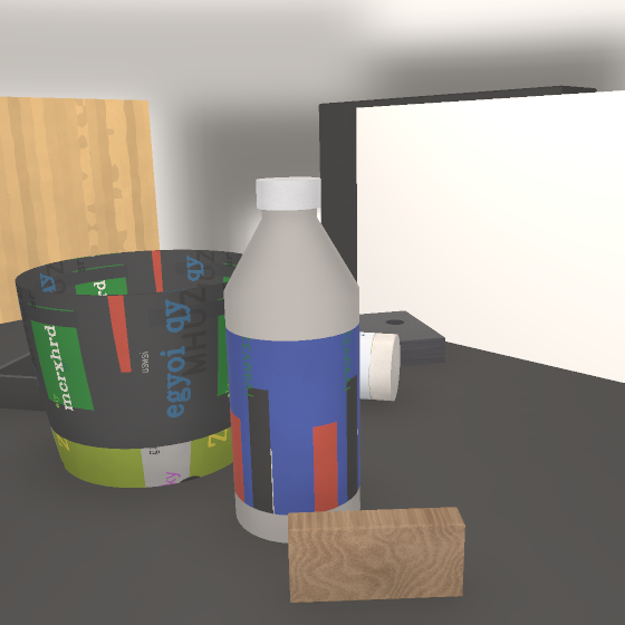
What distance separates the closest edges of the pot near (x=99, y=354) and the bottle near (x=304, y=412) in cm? roughly 2 centimeters
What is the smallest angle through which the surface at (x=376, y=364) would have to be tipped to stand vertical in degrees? roughly 22°
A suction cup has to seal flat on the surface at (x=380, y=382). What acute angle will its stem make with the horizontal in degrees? roughly 8°
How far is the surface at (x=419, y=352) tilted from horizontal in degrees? roughly 90°
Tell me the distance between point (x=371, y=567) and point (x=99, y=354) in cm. roughly 17 centimeters
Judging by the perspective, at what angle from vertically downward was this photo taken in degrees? roughly 76°
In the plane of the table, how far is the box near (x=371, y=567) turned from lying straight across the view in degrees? roughly 2°
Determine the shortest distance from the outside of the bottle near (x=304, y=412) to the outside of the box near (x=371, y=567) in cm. roughly 3 centimeters
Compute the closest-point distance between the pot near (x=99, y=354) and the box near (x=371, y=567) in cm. roughly 11 centimeters
